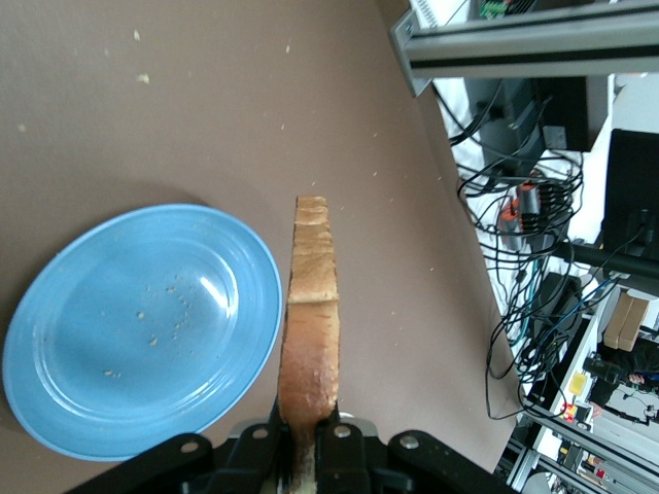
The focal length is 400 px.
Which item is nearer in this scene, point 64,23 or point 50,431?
point 64,23

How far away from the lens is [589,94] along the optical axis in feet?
1.829

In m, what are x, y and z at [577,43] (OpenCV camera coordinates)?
(0.197, -0.167, 0.318)

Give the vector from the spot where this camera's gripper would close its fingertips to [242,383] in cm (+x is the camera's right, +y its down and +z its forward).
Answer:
(-7.2, 5.9, 20.0)

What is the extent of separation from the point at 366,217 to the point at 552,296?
0.830m

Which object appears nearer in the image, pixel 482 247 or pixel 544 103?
pixel 544 103

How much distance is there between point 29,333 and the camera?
0.240 m

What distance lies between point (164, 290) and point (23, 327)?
87mm

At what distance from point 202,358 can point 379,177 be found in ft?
0.883

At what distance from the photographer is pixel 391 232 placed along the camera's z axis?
50.5 centimetres

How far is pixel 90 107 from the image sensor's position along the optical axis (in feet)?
0.804

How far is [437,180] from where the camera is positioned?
548mm

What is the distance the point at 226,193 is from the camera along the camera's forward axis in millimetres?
325

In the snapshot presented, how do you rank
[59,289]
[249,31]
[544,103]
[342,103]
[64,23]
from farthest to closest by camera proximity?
1. [544,103]
2. [342,103]
3. [249,31]
4. [59,289]
5. [64,23]

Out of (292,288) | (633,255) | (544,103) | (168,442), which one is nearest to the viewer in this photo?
(168,442)

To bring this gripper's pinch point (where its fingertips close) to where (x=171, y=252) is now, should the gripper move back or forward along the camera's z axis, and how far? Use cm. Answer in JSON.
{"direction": "forward", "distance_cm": 13.2}

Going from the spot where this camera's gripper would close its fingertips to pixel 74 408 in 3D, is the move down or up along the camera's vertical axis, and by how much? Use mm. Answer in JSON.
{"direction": "down", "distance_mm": 46}

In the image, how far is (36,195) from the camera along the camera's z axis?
238 mm

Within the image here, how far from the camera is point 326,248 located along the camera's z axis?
15.7cm

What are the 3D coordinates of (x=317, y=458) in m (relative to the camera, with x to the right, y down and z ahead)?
(-0.004, 0.054, 0.103)

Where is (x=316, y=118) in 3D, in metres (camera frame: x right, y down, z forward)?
(-0.015, -0.124, 0.371)

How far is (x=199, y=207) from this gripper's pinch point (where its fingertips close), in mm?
181

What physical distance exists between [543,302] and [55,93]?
1.079m

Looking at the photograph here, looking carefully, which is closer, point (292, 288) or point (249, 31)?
point (292, 288)

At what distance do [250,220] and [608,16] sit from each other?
327 millimetres

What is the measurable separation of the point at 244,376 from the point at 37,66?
27.5 cm

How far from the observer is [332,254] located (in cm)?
15.5
